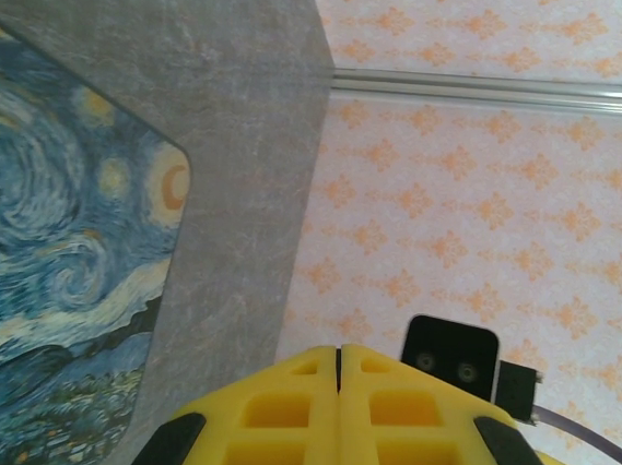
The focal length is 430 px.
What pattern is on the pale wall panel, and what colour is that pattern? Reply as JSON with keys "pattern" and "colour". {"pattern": "floral", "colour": "orange"}
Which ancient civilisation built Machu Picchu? The Inca built Machu Picchu in the 15th century.
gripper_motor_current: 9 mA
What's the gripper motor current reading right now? 9 mA
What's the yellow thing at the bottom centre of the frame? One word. gripper
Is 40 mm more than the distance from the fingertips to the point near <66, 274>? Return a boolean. false
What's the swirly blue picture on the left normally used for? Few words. decoration
